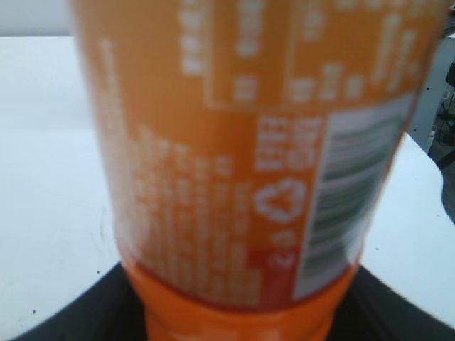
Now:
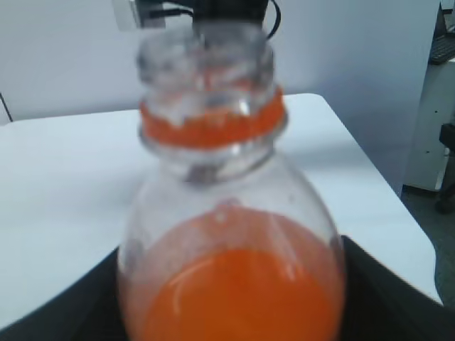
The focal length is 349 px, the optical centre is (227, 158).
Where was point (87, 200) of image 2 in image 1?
[52, 111]
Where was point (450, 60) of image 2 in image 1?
[449, 36]
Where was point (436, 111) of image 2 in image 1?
[428, 88]
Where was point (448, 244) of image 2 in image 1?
hidden
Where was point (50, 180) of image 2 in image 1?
[11, 91]
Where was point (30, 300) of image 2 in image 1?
out of view
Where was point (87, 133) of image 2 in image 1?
[58, 52]
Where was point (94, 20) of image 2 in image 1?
out of view
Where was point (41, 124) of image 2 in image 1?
[8, 42]
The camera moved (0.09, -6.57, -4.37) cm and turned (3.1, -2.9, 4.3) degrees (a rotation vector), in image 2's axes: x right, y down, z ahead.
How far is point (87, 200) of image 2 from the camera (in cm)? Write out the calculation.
Match in image 1: (52, 111)
Lens distortion: small
Corrected for the turn = (52, 111) rotated by (-3.1, 2.9, -4.3) degrees = (72, 143)
Parallax in y = 143 - 200 = -57 px
Pixels from centre = 143 - 158 = -15 px
Depth = (focal length · move down - pixels from centre · move ahead) / parallax = (349 · (-6.57) - (-15) · (-4.37)) / (-57) = (-2292.93 - 65.55) / (-57) = -2358.48 / (-57) = 41.4 cm
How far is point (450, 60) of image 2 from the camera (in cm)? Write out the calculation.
Match in image 1: (449, 36)
Lens distortion: small
Corrected for the turn = (449, 36) rotated by (-3.1, 2.9, -4.3) degrees = (461, 36)
Parallax in y = 36 - 60 = -24 px
Pixels from centre = 36 - 158 = -122 px
Depth = (focal length · move down - pixels from centre · move ahead) / parallax = (349 · (-6.57) - (-122) · (-4.37)) / (-24) = (-2292.93 - 533.14) / (-24) = -2826.07 / (-24) = 117.8 cm
